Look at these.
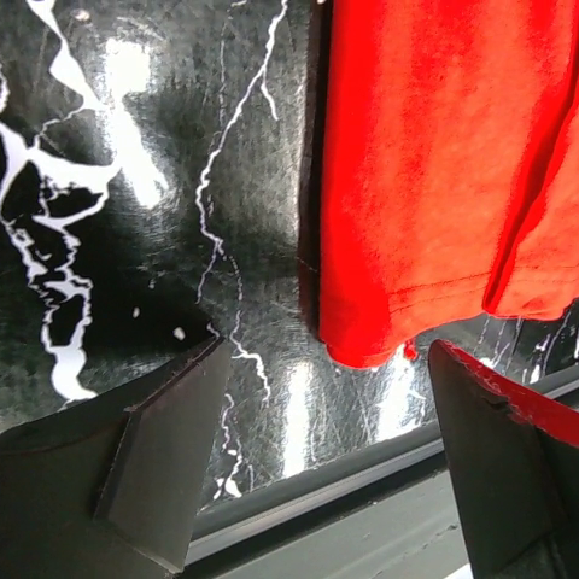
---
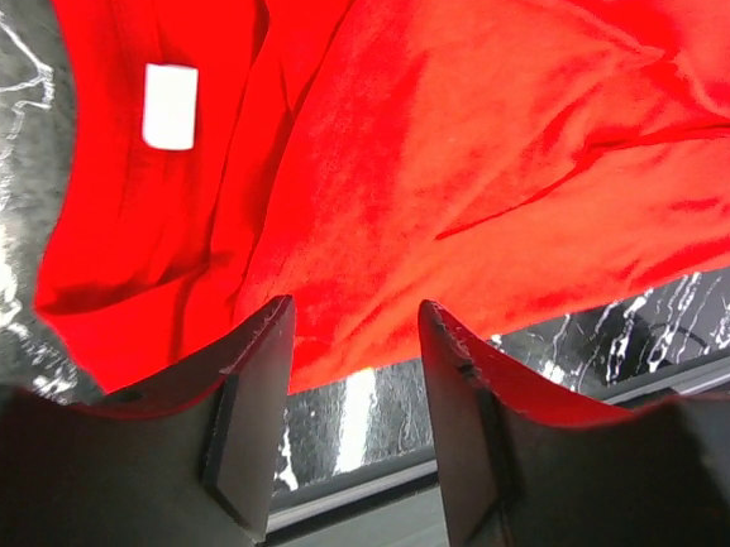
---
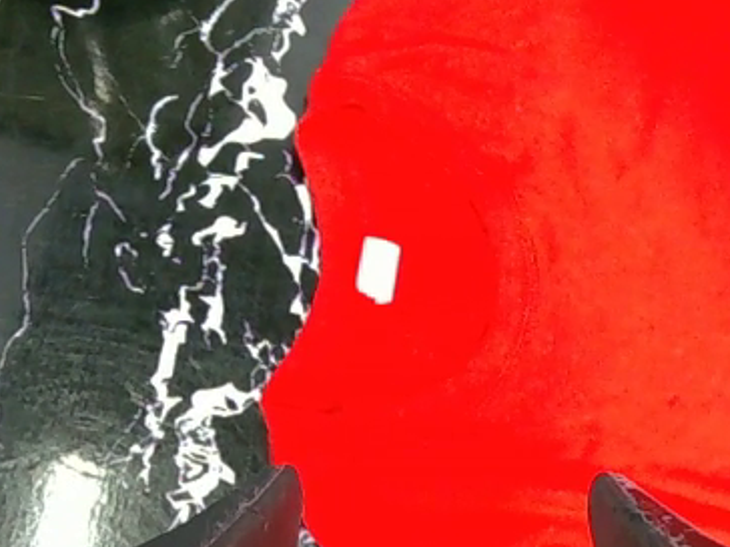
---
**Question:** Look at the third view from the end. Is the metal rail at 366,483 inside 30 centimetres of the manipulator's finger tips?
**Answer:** yes

